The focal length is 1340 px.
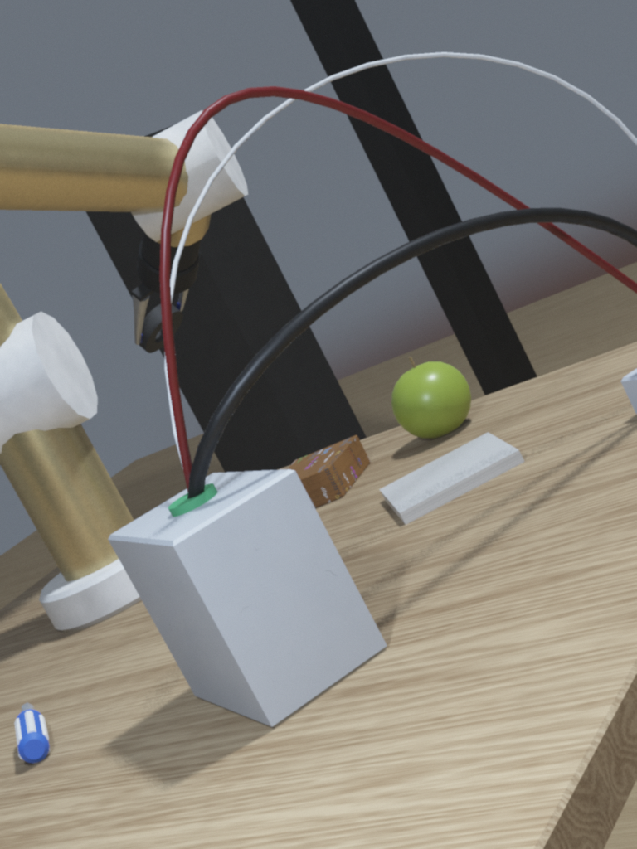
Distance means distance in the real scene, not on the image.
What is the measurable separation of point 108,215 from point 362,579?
3066 mm

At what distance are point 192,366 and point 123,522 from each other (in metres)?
2.738

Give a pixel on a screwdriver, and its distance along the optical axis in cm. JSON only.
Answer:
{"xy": [31, 734], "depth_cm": 82.8}

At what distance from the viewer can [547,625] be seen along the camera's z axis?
2.122 feet

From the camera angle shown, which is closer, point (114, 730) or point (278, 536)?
point (278, 536)

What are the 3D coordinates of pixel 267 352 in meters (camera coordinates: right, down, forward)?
(-0.027, -0.038, 0.707)

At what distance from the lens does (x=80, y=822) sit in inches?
27.67

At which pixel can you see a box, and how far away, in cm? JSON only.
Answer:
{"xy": [332, 470], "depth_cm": 110.1}

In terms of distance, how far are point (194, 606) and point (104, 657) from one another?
1.051 feet

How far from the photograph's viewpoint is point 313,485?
1106mm

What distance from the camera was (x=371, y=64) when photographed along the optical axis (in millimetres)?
876

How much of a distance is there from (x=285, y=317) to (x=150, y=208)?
255.4cm

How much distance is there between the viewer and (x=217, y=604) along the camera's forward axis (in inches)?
26.86

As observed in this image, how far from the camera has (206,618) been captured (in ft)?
2.267

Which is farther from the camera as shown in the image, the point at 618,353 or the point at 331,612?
the point at 618,353

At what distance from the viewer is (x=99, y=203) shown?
127.5cm

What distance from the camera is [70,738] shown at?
84.7cm

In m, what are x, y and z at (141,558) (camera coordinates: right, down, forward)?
(-0.098, 0.074, 0.740)
